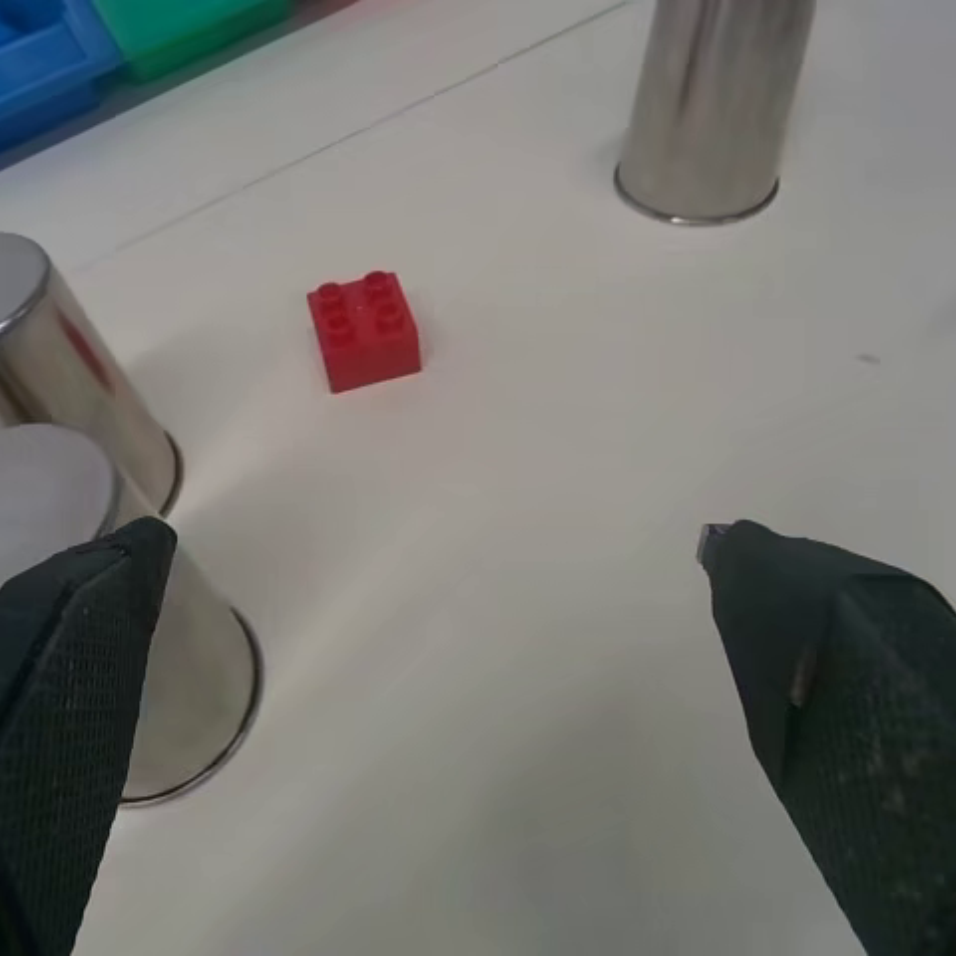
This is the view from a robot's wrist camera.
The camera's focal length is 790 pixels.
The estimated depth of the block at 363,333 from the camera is 23.8 cm.
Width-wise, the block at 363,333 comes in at 3.0 cm.
